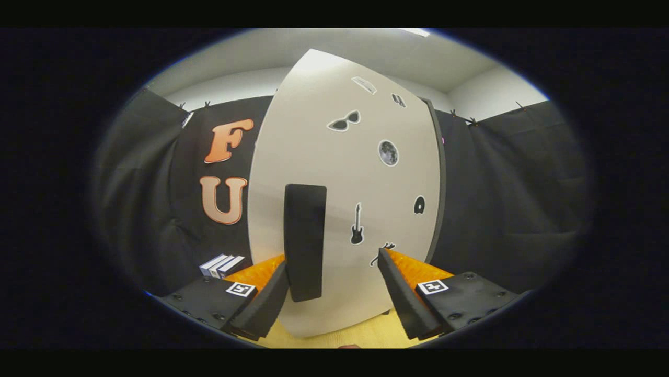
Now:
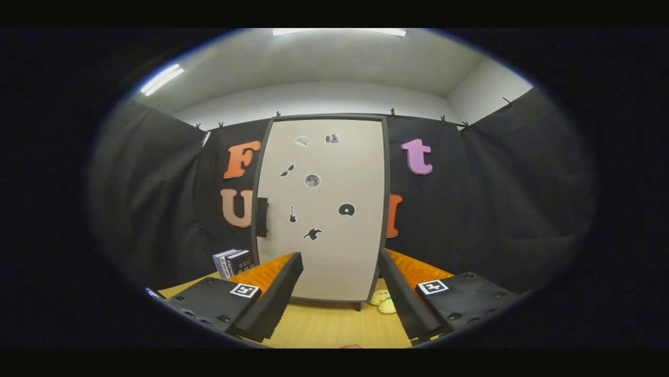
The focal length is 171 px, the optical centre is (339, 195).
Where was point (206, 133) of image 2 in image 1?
[188, 113]
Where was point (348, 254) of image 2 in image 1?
hidden
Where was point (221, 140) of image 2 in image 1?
[206, 121]
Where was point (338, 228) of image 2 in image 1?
hidden
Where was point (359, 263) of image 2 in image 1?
hidden
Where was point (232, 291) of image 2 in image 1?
on the gripper
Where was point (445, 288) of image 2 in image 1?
on the gripper
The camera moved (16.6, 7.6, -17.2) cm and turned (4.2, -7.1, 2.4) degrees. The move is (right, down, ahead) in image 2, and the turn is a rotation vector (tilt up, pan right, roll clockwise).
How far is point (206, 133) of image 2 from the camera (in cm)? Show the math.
Same point in image 1: (188, 113)
Lens distortion: too large to triangulate
Depth by eye ≈ 108.8 cm
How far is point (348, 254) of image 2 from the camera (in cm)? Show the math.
Same point in image 1: hidden, so can't triangulate
Depth by eye ≈ 44.5 cm
